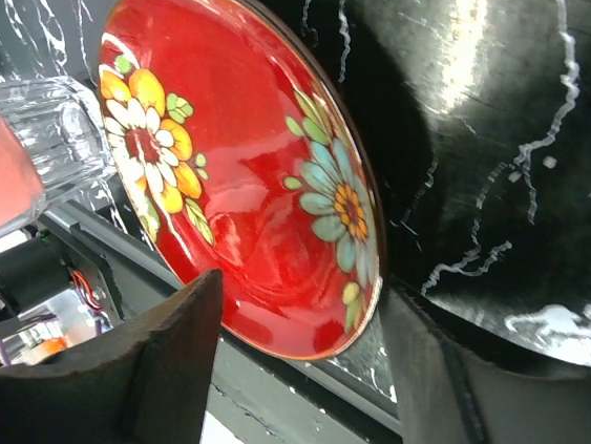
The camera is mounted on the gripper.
camera distance: the spot at pixel column 478, row 206 less than the spot at pixel column 337, row 216? (yes/no) Yes
how far between the spot at pixel column 391, row 258 and the spot at pixel column 223, row 355
[inches] 7.1 inches
Work out how far the spot at pixel column 478, row 206 is from the spot at pixel column 440, row 260. [inches] 0.9 inches
distance camera the spot at pixel column 440, row 260
[inches] 5.1 inches
For the spot at pixel column 3, row 324 and the spot at pixel column 223, row 355, whose distance to the camera is larger? The spot at pixel column 3, row 324
Say how far the spot at pixel column 337, row 216 is from the spot at pixel column 267, row 105. [inches] 1.7 inches
Distance of the spot at pixel column 391, row 258 from the lens in inches? 5.6 inches
